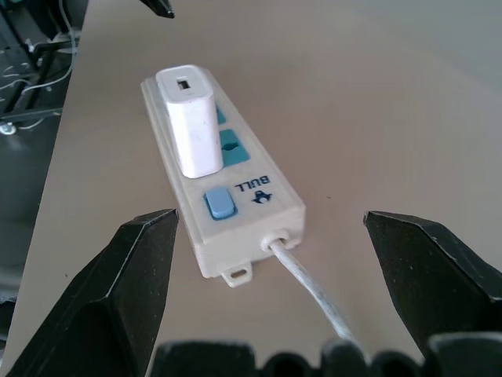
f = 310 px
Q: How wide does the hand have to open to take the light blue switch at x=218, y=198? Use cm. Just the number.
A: 1.3
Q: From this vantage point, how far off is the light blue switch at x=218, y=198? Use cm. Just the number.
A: 16.6
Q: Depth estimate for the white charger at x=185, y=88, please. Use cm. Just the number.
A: 15.8
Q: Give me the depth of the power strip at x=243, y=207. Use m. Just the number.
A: 0.166
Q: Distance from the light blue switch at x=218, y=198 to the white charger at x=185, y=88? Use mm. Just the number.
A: 59
